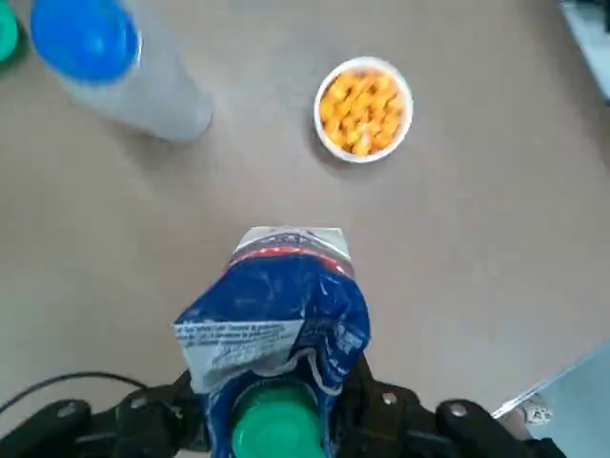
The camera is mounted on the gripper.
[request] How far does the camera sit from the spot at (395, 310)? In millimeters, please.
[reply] 539 mm
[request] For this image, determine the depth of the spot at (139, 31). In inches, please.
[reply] 10.1 in
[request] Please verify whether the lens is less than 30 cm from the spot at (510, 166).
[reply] Nope
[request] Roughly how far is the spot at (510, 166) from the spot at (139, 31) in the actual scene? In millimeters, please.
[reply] 490 mm
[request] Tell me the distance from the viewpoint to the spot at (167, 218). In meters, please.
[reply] 0.496 m
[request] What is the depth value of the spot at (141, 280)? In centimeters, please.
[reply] 50.5 cm
